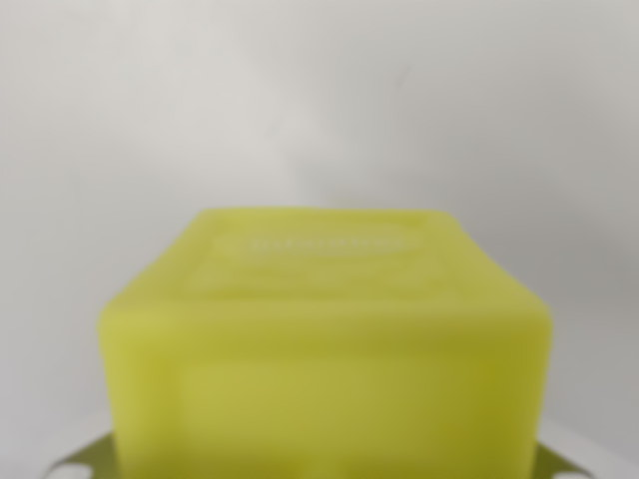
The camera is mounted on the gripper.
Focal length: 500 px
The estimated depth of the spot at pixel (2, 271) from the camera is 20.2 cm.
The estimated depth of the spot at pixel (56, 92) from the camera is 18.3 cm.
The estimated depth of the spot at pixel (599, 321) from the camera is 20.5 cm.
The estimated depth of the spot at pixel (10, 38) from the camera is 17.8 cm.
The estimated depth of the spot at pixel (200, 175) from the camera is 19.0 cm.
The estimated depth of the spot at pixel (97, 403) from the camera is 21.9 cm.
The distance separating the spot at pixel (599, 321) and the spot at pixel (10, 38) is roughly 24.5 cm.
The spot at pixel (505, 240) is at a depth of 19.6 cm.
